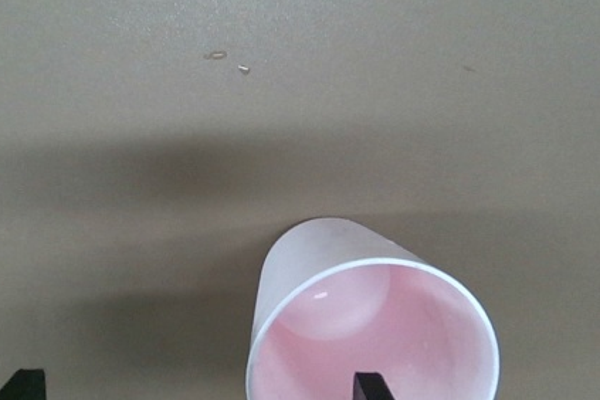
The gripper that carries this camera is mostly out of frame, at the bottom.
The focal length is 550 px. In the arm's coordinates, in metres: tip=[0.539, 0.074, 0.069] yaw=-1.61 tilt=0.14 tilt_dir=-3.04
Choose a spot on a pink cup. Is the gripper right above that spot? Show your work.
Pink cup: at (349, 304)
Spot straight below the gripper: (208, 280)
Offset right in the picture ≈ 0.060 m
Offset up in the picture ≈ -0.011 m
Picture right, in the arm's axes = (cos(yaw), sin(yaw)) = (cos(-1.61), sin(-1.61)) = (-0.039, -0.999)
Picture up, in the arm's axes = (-sin(yaw), cos(yaw)) = (0.999, -0.039)
Move = offset right * picture right + offset up * picture up = 0.060 * (-0.039, -0.999) + (-0.011) * (0.999, -0.039) = (-0.013, -0.060) m
Goal = tip + move = (0.539, 0.074) + (-0.013, -0.060) = (0.526, 0.014) m
Length of the move = sqrt((-0.013)^2 + (-0.060)^2) = 0.061 m
Lined up (within 0.02 m)? 0.061 >= 0.02, so no
